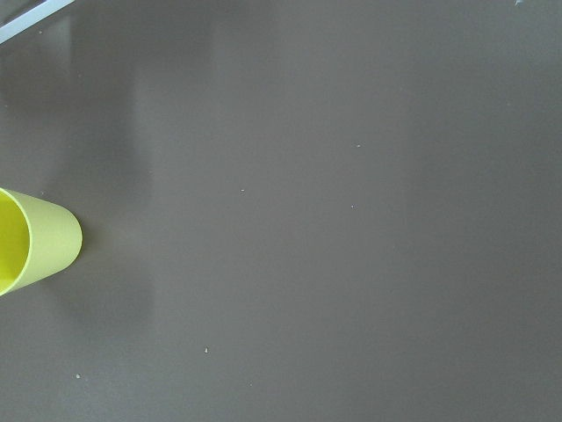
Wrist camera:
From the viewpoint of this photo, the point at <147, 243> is 33.4 cm away.
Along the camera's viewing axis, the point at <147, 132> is 33.7 cm out.
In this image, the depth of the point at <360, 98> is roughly 33.2 cm.
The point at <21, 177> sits 34.0 cm from the camera.
